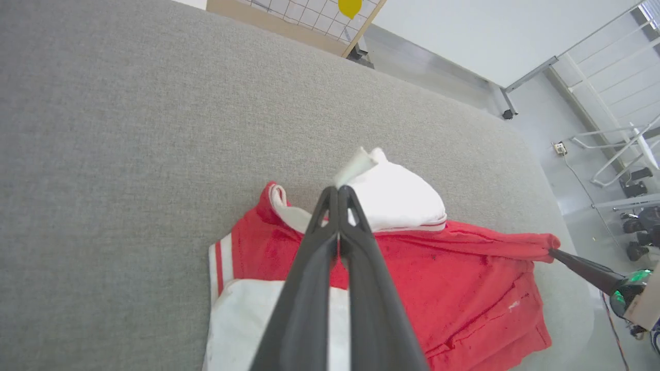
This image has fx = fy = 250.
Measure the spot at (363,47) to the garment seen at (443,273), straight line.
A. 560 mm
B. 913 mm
B
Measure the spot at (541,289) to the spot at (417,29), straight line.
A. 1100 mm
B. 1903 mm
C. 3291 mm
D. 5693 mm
A
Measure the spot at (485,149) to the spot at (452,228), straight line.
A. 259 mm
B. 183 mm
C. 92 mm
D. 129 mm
A
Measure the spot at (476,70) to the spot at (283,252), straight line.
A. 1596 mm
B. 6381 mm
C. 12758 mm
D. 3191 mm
A
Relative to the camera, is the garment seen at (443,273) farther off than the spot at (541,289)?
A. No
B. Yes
A
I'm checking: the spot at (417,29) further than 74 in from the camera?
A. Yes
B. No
B
